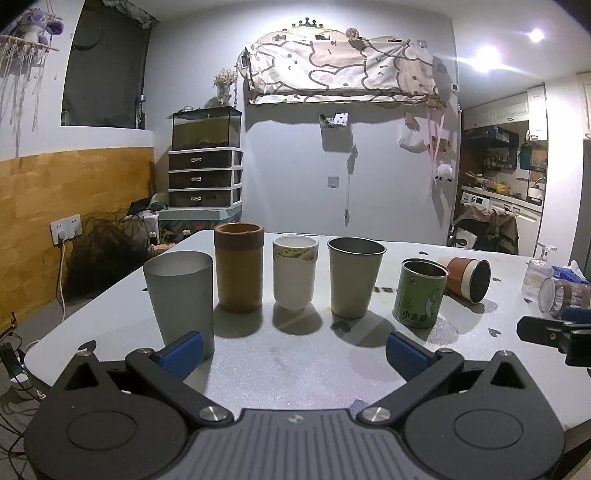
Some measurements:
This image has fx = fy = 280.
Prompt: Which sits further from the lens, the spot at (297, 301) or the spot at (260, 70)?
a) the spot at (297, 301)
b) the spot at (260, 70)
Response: b

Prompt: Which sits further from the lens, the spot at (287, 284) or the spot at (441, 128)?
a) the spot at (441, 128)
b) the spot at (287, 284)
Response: a

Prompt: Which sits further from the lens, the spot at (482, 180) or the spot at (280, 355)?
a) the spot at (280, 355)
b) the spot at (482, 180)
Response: b

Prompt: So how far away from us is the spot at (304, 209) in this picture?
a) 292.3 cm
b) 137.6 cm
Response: b

